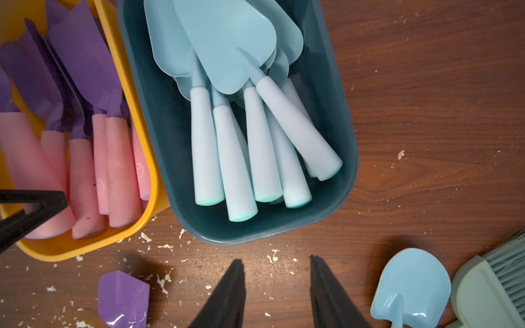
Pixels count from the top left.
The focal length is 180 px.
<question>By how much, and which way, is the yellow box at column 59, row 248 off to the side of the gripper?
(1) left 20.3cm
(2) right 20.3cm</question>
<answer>(1) left 20.3cm</answer>
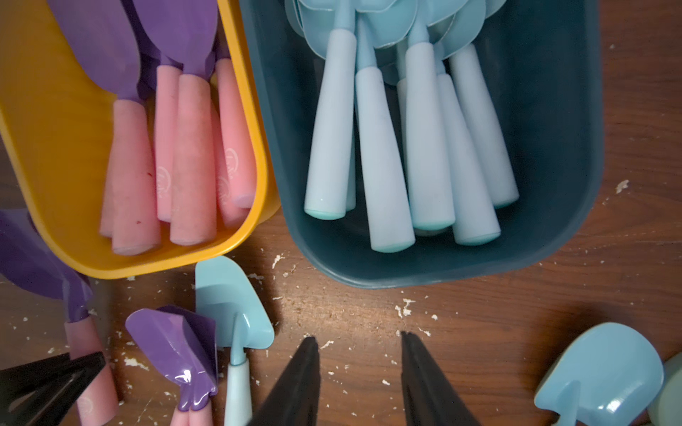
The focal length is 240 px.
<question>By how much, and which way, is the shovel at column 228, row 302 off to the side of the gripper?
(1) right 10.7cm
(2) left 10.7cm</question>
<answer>(2) left 10.7cm</answer>
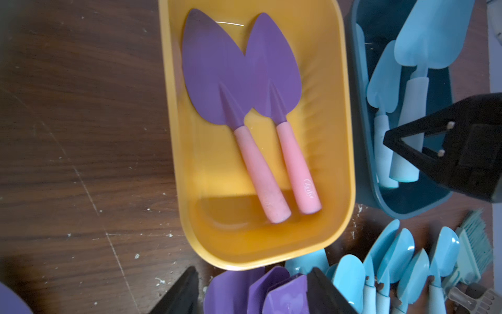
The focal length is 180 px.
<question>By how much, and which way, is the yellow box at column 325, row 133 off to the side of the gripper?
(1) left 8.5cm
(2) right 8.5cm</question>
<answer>(2) right 8.5cm</answer>
